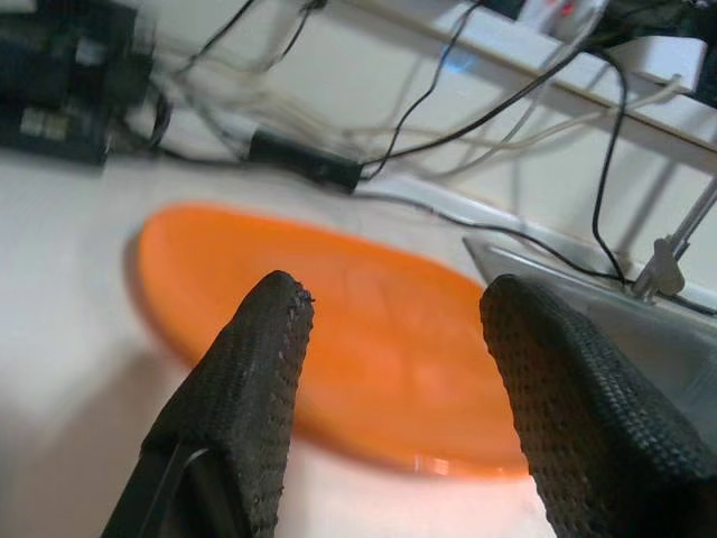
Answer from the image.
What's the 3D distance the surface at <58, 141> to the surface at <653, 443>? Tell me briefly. roughly 0.376 m
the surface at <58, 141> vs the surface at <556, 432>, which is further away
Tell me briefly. The surface at <58, 141>, by depth.
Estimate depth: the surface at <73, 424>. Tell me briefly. Maybe 0.144 m.
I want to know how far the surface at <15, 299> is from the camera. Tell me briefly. Somewhere near 0.185 m.
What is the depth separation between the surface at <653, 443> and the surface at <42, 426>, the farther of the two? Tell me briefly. Roughly 0.084 m.
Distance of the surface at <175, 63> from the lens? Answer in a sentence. The camera is 0.541 m from the surface at <175, 63>.
